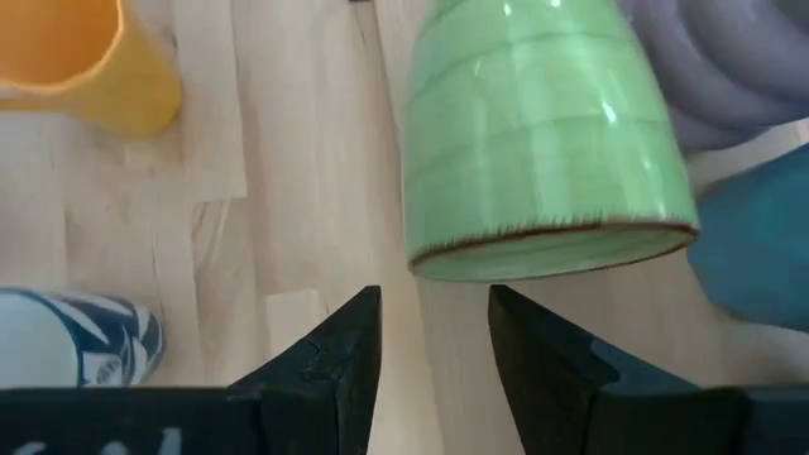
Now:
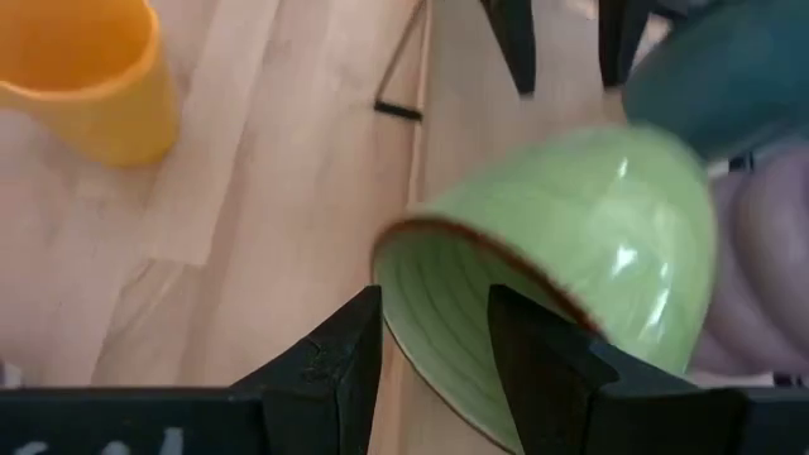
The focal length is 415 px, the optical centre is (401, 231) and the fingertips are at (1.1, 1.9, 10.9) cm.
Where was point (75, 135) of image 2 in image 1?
[101, 116]
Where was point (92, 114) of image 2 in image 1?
[104, 91]
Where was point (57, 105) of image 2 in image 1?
[74, 91]
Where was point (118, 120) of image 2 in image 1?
[126, 90]
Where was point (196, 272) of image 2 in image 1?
[241, 202]
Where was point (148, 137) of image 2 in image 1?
[158, 98]
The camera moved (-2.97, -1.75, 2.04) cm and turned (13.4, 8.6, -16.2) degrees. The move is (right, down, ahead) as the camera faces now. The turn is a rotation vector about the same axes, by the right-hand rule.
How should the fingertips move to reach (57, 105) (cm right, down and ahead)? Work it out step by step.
In image 1: (74, 91)
Lens distortion: small
Without the rotation = (74, 91) rotated by (-13.4, -8.6, 16.2) degrees = (37, 84)
Parallax in y = 84 - 105 = -21 px
Pixels from centre = 84 - 231 = -147 px
Depth = (focal length × move down - pixels from centre × move ahead) / parallax = (415 × (-1.75) - (-147) × 2.04) / (-21) = (-726.25 - (-299.88)) / (-21) = -426.37 / (-21) = 20.3 cm
Right of the camera ≈ -17.0 cm
Down from the camera ≈ -6.2 cm
Offset = (right, down, depth) - fingertips = (-17.0, -6.2, 20.3) - (1.1, 1.9, 10.9) = (-18.1, -8.1, 9.4) cm
If I closed now, would that point be between the fingertips? no
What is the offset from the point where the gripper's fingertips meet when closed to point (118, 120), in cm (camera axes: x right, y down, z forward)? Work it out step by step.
In image 1: (126, 90)
Lens distortion: small
Without the rotation = (126, 90) rotated by (-13.4, -8.6, 16.2) degrees = (93, 101)
Parallax in x = 93 - 118 = -25 px
Pixels from centre = 93 - 401 = -308 px
Depth = (focal length × move right - pixels from centre × move ahead) / parallax = (415 × (-2.97) - (-308) × 2.04) / (-25) = (-1232.55 - (-628.32)) / (-25) = -604.23 / (-25) = 24.2 cm
Right of the camera ≈ -16.7 cm
Down from the camera ≈ -6.5 cm
Offset = (right, down, depth) - fingertips = (-16.7, -6.5, 24.2) - (1.1, 1.9, 10.9) = (-17.8, -8.4, 13.3) cm
If I closed now, would that point be between the fingertips? no
